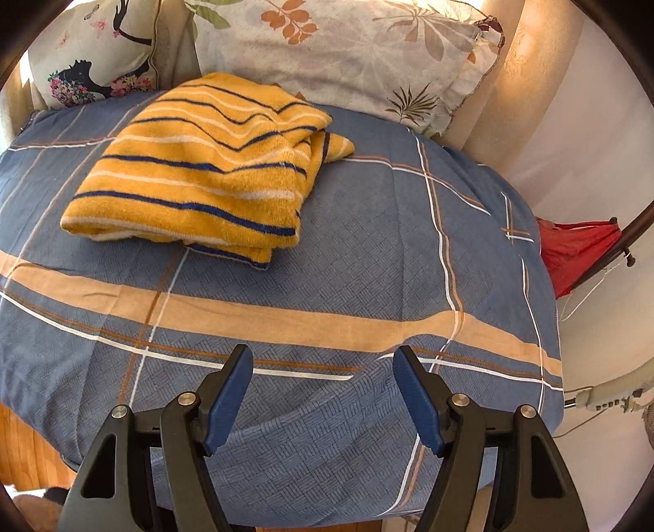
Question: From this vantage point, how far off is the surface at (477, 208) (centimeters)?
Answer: Around 30 centimeters

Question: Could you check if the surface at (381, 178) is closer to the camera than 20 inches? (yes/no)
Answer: Yes

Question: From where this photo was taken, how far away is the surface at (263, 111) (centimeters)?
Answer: Around 19 centimeters

